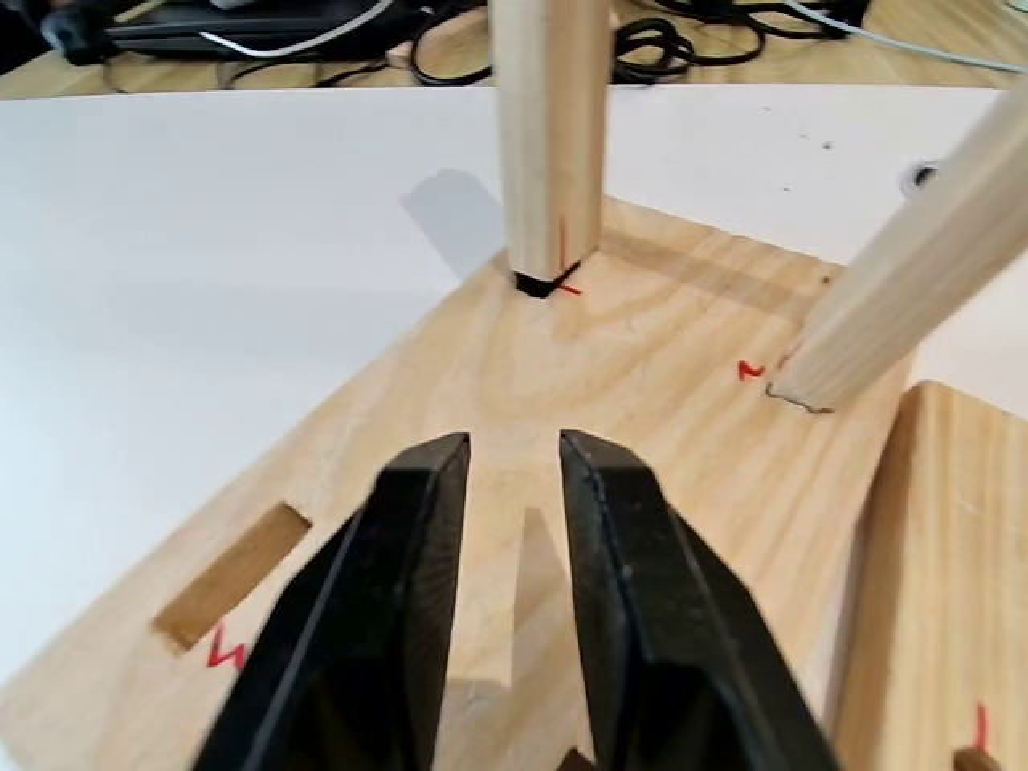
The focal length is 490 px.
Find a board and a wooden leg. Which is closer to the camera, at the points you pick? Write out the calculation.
Board: at (627, 357), depth ≈ 15.0 cm
Wooden leg: at (551, 44), depth ≈ 12.5 cm
Compare the depths: 12.5 < 15.0
Answer: wooden leg
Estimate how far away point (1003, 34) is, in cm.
37.3
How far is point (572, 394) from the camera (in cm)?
14.3
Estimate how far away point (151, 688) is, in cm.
10.1
